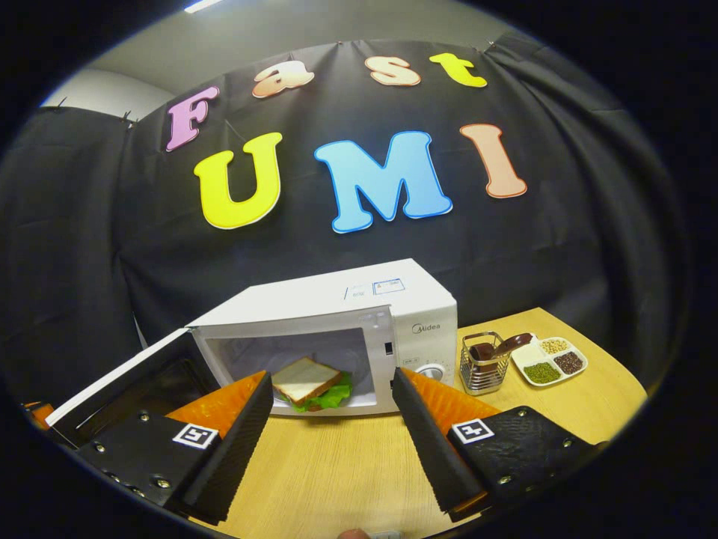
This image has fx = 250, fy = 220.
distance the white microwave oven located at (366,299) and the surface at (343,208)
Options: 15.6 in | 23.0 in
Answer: 15.6 in
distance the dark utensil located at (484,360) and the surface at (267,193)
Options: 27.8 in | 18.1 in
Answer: 27.8 in
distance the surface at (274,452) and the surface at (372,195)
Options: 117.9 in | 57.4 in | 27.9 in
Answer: 27.9 in
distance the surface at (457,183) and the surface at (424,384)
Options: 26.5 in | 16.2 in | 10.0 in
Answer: 26.5 in
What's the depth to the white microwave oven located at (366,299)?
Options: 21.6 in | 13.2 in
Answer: 13.2 in
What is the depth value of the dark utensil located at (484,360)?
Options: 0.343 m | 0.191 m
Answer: 0.343 m
